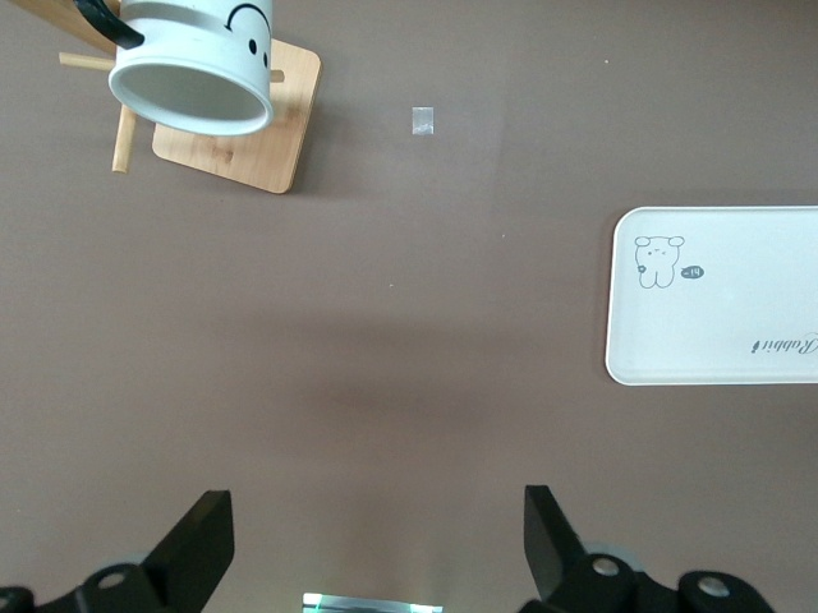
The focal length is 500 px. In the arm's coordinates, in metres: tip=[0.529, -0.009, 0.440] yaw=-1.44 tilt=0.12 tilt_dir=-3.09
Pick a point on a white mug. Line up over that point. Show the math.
White mug: pixel (171, 64)
Going straight down, the gripper lands at: (407, 286)
Offset right in the image ≈ -0.121 m
Offset up in the image ≈ 0.175 m
Image right, in the arm's axes = (cos(yaw), sin(yaw)) = (cos(-1.44), sin(-1.44)) = (0.130, -0.991)
Image up, in the arm's axes = (-sin(yaw), cos(yaw)) = (0.991, 0.130)
Move = offset right × image right + offset up × image up = -0.121 × (0.130, -0.991) + 0.175 × (0.991, 0.130) = (0.158, 0.143) m
Target = tip + move = (0.529, -0.009) + (0.158, 0.143) = (0.687, 0.134) m
Length of the move = √(0.158² + 0.143²) = 0.213 m
Lined up before the move (within 0.02 m)? 0.213 ≥ 0.02, so no
